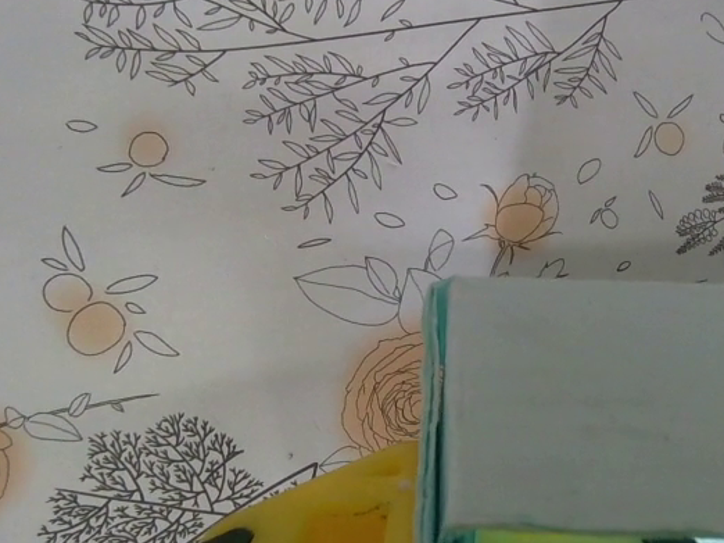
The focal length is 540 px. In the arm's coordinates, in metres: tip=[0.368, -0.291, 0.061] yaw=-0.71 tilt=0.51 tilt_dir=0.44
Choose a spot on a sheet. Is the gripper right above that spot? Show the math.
Sheet: pixel (254, 136)
Where the gripper would land: (404, 407)
Error right in the picture ≈ -0.035 m
Error up in the picture ≈ 0.066 m
Picture right, in the arm's axes = (cos(yaw), sin(yaw)) = (cos(-0.71), sin(-0.71)) = (0.758, -0.652)
Picture up, in the arm's axes = (-sin(yaw), cos(yaw)) = (0.652, 0.758)
Move = error right × picture right + error up × picture up = -0.035 × (0.758, -0.652) + 0.066 × (0.652, 0.758) = (0.017, 0.073) m
Target = tip + move = (0.368, -0.291) + (0.017, 0.073) = (0.385, -0.218) m
Distance to move = √(0.017² + 0.073²) = 0.075 m
Lined up (within 0.02 m)? 0.075 ≥ 0.02, so no
